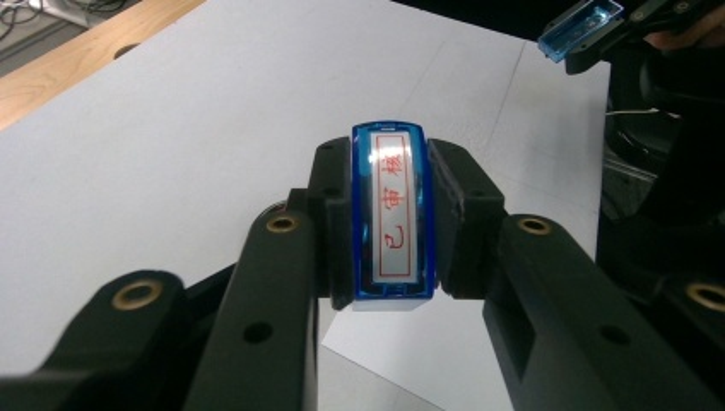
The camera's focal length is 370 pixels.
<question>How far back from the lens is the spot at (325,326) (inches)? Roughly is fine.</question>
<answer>The depth is 10 inches.</answer>
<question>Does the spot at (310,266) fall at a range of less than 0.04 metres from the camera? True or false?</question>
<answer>False</answer>
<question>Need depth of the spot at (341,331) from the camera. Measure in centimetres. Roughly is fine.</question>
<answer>24 centimetres from the camera.</answer>
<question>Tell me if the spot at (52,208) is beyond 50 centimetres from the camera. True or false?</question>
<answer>False</answer>
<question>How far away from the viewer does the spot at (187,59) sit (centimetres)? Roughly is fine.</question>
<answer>Its depth is about 40 centimetres.</answer>
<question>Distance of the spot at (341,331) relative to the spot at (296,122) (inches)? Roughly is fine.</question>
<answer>~8 inches</answer>
